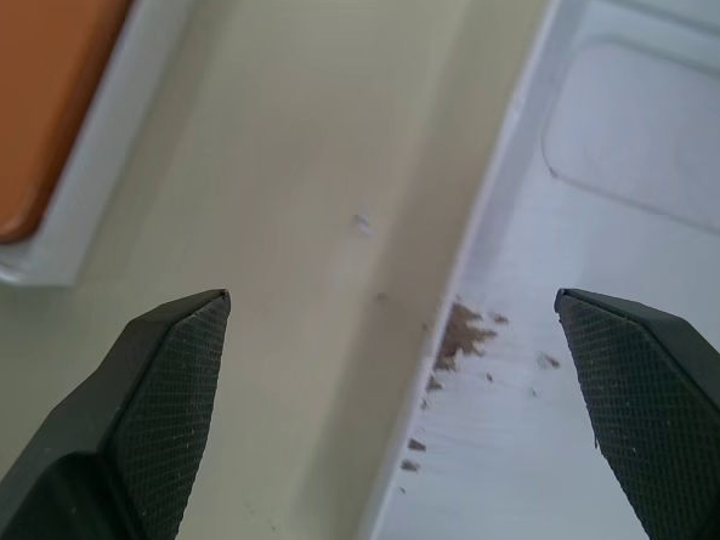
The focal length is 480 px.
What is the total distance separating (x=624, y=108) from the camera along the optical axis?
14.6cm

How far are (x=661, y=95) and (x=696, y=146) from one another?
0.019 m

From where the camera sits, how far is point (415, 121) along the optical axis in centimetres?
14.7

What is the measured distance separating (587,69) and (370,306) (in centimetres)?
9.8

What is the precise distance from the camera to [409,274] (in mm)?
146

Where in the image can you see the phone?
(30, 91)

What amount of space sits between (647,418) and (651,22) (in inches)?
5.12

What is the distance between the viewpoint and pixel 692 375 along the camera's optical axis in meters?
0.066

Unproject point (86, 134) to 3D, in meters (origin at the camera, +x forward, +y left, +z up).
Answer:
(0.122, 0.071, 0.035)

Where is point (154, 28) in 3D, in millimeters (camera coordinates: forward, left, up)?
(131, 57, 67)

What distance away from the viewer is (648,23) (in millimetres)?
146

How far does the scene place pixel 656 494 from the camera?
7.1 centimetres

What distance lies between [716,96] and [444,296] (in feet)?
0.336

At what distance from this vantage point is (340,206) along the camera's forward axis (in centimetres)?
14.7

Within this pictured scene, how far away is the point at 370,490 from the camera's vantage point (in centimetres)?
14.3
